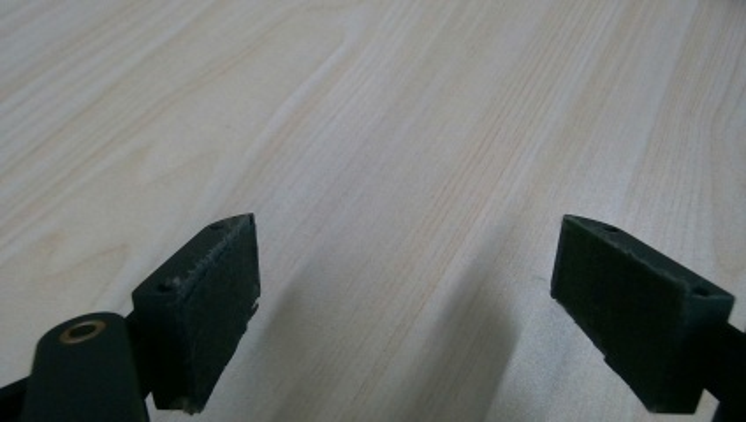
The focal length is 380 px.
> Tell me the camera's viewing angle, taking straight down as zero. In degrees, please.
24
